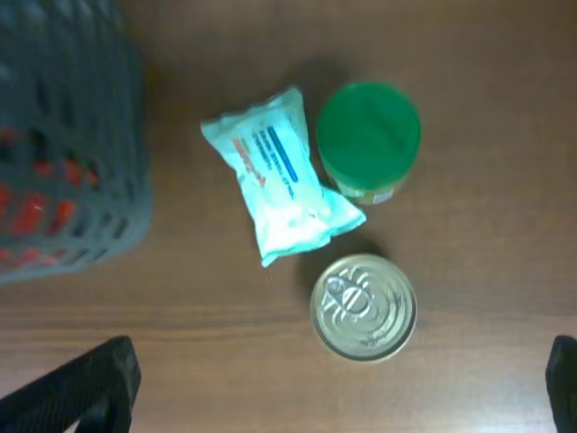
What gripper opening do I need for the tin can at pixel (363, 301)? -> 2.9 inches
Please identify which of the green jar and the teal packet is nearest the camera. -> The green jar
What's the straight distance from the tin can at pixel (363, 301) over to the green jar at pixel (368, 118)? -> 5.0 inches
